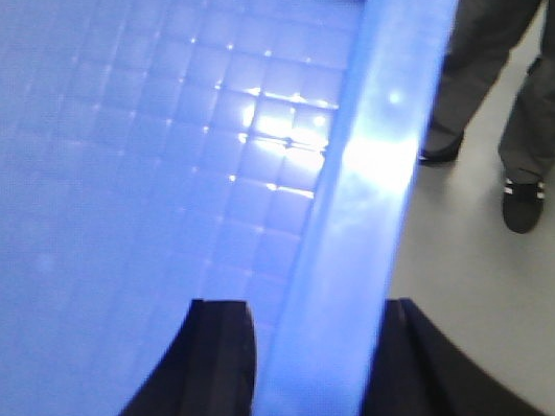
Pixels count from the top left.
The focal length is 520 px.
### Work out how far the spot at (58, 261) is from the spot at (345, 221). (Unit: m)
about 0.18 m

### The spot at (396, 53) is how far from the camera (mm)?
about 156 mm

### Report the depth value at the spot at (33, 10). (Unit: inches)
about 12 in

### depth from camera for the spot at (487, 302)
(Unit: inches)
about 45 in

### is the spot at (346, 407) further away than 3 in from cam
yes

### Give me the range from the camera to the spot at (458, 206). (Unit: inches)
about 48 in

